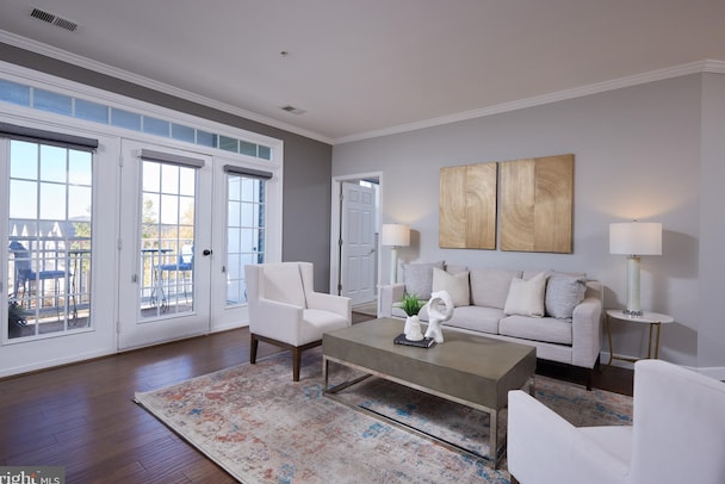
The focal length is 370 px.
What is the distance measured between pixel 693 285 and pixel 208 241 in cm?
487

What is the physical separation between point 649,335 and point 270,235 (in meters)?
4.35

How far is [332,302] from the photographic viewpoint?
3.62 meters

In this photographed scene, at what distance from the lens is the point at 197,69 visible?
11.6 feet

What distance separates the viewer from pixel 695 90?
3240 mm

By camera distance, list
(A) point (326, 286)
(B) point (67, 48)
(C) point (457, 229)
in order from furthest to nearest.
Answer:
(A) point (326, 286)
(C) point (457, 229)
(B) point (67, 48)

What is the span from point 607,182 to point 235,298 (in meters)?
4.38

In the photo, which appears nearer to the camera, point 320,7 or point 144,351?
point 320,7

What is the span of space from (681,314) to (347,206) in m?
4.33

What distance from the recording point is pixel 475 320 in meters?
3.54

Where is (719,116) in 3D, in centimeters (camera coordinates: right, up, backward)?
(308, 109, -320)

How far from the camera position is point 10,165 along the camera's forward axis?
3.03 meters

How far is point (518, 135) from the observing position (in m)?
4.20

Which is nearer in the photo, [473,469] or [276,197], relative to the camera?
[473,469]

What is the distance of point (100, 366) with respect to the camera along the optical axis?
3.31 meters

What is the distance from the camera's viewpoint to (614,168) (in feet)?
11.9

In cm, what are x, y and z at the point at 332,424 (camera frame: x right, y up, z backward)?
(-19, -114, -234)

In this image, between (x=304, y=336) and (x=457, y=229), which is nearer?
(x=304, y=336)

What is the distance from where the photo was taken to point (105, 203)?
3.55 m

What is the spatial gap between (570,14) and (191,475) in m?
3.62

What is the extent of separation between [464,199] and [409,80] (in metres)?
1.59

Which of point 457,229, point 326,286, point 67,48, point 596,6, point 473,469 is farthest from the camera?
point 326,286

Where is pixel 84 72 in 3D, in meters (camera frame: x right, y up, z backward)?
(-2.53, 1.55, -3.39)
